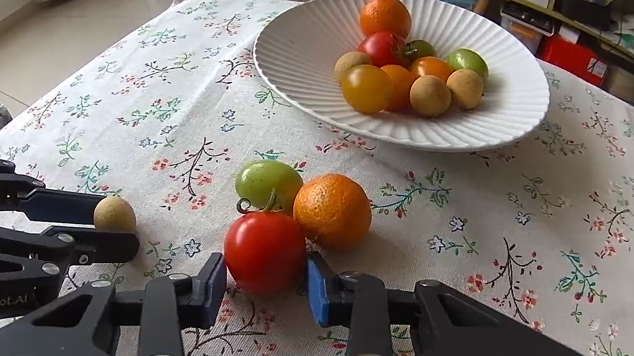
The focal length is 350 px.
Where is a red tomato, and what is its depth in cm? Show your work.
Position in the image: (265, 251)
Edges: (262, 211), (267, 296)
Size in the image = √((267 − 262)² + (296 − 211)²) = 85 px
Physical size ≈ 3.7 cm
Distance = focal length × physical size / size in the image = 350 × 3.7 / 85 = 15.2 cm
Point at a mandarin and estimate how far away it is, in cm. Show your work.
Position in the image: (331, 206)
Edges: (297, 194), (369, 227)
Size in the image = √((369 − 297)² + (227 − 194)²) = 79 px
Physical size ≈ 3.6 cm
Distance = focal length × physical size / size in the image = 350 × 3.6 / 79 = 15.9 cm
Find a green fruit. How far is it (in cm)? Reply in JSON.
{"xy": [461, 59], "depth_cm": 20.3}
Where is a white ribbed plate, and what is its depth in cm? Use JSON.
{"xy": [297, 50], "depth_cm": 24.3}
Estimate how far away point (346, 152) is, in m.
0.202
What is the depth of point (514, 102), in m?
0.177
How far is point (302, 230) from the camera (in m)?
0.153
